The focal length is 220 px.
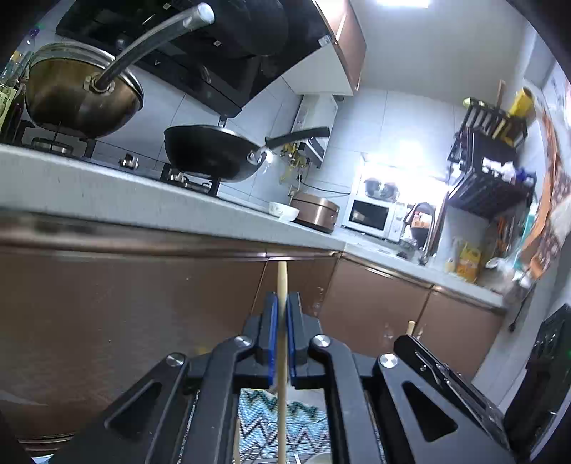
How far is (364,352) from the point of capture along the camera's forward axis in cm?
85.9

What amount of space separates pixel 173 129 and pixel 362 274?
2.880ft

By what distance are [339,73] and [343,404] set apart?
1260mm

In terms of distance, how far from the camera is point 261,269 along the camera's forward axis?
1.389 ft

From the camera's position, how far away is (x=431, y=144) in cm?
122.2

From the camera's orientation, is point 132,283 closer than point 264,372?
No

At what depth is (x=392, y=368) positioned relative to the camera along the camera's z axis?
0.060m

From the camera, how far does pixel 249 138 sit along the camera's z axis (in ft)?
3.464

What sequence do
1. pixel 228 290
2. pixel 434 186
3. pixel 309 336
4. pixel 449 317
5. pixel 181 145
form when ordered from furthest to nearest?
pixel 434 186 → pixel 449 317 → pixel 181 145 → pixel 228 290 → pixel 309 336

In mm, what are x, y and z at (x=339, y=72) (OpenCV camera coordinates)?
(294, -866, 861)

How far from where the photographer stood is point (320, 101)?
122.0cm

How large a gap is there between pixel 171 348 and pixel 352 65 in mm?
1372

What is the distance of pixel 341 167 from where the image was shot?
1.540 m

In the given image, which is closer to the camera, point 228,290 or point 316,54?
point 228,290

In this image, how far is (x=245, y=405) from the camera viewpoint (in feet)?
1.037

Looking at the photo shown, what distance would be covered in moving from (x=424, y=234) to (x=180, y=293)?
4.539ft

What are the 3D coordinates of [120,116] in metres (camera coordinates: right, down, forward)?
(-0.311, -0.239, 0.284)

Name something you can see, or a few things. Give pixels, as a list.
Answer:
- chopstick (281, 286)
